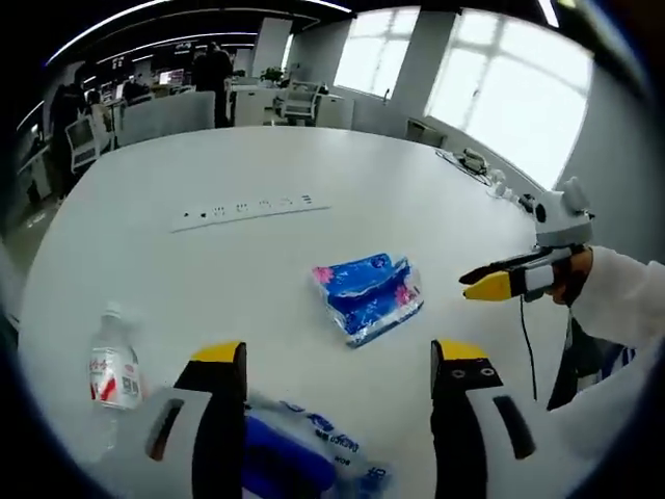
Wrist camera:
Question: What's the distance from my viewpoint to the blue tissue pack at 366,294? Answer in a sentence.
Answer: From the lens, the blue tissue pack at 366,294 is about 0.249 m away.

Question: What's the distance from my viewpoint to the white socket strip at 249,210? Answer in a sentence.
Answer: From the lens, the white socket strip at 249,210 is about 0.349 m away.

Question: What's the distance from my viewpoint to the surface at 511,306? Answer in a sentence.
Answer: From the lens, the surface at 511,306 is about 0.333 m away.

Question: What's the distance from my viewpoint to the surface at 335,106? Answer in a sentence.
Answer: From the lens, the surface at 335,106 is about 2.812 m away.

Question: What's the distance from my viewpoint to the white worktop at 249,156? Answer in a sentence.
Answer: From the lens, the white worktop at 249,156 is about 0.507 m away.

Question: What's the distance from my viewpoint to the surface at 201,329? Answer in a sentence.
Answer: From the lens, the surface at 201,329 is about 0.191 m away.

